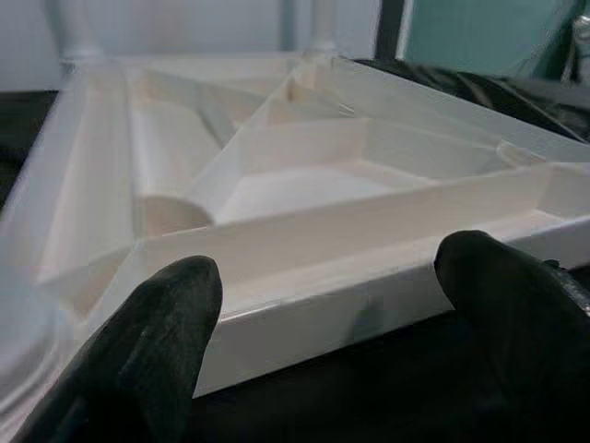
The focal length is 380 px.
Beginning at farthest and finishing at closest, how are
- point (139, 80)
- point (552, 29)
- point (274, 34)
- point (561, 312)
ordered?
1. point (552, 29)
2. point (274, 34)
3. point (139, 80)
4. point (561, 312)

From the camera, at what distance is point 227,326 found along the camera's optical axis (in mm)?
111

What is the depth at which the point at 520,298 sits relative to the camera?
0.241 feet

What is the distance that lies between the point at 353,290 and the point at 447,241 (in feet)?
0.135

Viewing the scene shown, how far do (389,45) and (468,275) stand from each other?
0.773 m

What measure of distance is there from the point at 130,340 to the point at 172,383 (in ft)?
0.043

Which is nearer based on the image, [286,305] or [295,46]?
[286,305]

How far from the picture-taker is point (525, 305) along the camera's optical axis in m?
0.072

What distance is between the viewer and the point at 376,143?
11.40 inches

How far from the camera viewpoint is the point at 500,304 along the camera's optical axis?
0.080m

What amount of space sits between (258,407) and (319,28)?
55.6 cm

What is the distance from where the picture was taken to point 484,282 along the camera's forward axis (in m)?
0.085

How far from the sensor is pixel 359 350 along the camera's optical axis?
0.521 feet

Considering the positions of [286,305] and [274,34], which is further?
[274,34]

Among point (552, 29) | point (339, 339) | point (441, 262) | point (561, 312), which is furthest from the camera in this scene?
point (552, 29)

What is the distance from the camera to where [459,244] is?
97 mm

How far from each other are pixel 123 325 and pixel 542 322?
0.074 meters

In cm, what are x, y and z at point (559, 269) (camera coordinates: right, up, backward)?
(5.0, -0.9, -7.3)

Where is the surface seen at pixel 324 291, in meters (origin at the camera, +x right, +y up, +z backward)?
(0.008, -0.023, -0.126)

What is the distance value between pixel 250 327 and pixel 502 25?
102.2cm

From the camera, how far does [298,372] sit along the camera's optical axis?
14.9 centimetres

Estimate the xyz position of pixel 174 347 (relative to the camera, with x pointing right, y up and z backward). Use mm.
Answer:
(-23, -23, -69)

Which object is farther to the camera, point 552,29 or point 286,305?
point 552,29
